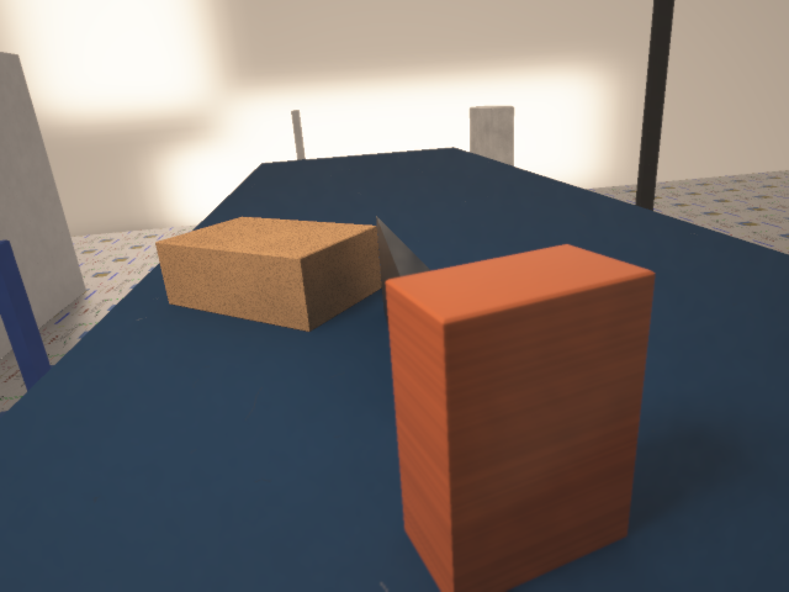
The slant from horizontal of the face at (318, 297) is 90°.
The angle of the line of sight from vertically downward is 70°.
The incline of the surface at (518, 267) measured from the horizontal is 0°.
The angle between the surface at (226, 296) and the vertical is 0°.
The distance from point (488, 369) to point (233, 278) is 29 cm.
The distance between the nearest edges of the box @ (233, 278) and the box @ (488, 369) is 19 cm.
